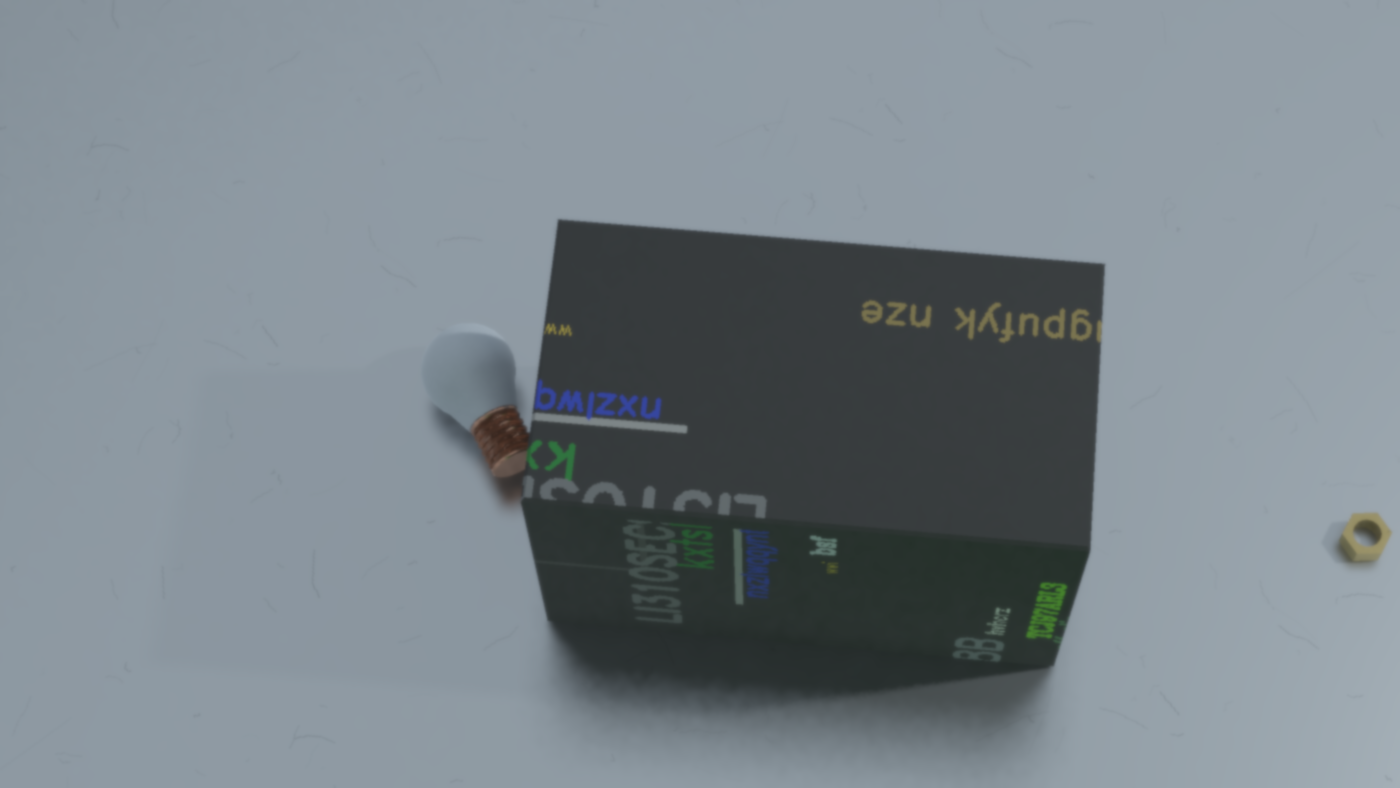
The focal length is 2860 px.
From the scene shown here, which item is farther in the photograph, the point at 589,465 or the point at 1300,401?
the point at 1300,401

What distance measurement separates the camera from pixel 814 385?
1.879ft

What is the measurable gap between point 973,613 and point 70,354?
22.0 centimetres

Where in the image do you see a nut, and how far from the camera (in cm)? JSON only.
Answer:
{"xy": [1375, 527], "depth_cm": 63.8}

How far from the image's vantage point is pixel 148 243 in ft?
2.212

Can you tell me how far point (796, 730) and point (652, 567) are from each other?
58 mm

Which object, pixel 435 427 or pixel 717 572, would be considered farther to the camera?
pixel 435 427

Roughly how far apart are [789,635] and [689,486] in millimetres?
75

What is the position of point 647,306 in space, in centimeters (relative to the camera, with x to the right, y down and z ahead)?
(-1.1, -1.8, 58.0)

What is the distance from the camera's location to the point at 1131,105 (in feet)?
2.241

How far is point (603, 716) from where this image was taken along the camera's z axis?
2.060ft

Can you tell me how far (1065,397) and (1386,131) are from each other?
0.154m

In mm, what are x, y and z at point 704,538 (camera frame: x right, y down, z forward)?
(1, 29, 574)

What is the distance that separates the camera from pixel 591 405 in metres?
0.572

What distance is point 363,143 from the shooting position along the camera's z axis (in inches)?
26.90

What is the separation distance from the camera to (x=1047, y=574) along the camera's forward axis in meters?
0.574

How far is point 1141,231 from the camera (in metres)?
0.670

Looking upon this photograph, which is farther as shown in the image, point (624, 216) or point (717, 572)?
point (624, 216)
